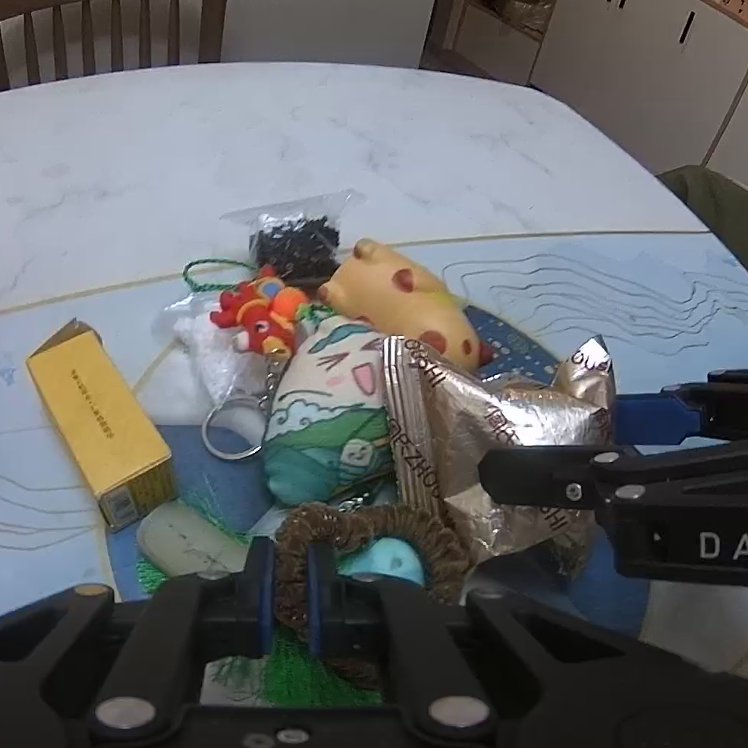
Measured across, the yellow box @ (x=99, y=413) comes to 3 centimetres.
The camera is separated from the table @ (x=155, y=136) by 36 centimetres.
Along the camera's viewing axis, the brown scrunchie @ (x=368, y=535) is 17 centimetres out.
